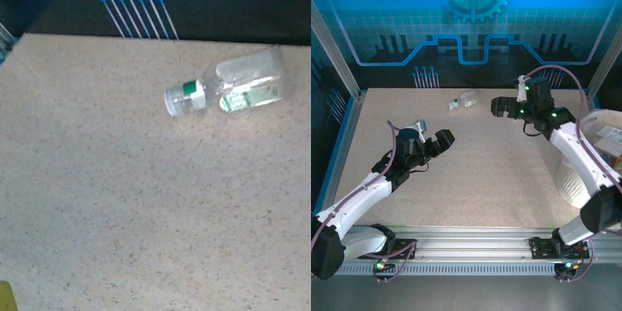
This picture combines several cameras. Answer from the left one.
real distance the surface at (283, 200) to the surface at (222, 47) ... 0.28 m
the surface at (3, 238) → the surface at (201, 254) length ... 0.29 m
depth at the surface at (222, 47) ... 0.60 m
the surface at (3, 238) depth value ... 0.57 m
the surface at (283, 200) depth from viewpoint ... 0.44 m
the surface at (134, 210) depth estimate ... 0.51 m
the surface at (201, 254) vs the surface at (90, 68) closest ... the surface at (201, 254)
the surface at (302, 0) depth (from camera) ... 0.49 m
